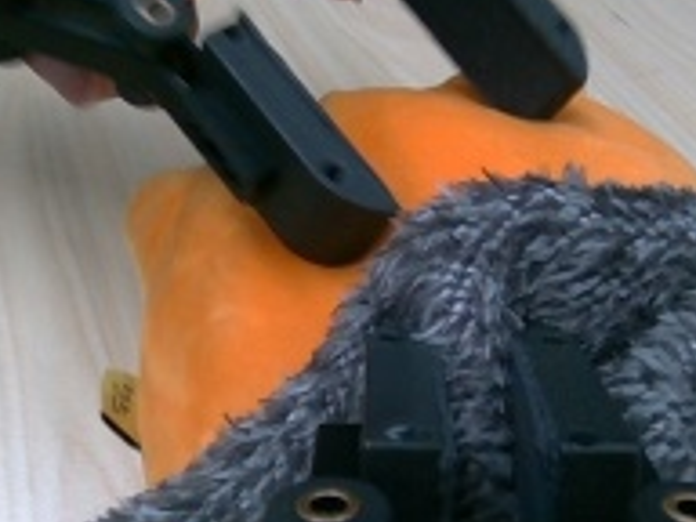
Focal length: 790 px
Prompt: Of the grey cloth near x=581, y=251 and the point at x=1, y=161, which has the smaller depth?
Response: the grey cloth near x=581, y=251

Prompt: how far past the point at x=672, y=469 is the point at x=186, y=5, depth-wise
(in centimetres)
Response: 3.4cm farther.

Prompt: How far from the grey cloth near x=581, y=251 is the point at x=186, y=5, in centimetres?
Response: The distance is about 6.9cm.

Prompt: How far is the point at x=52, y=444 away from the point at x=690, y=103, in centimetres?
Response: Around 27.6cm.

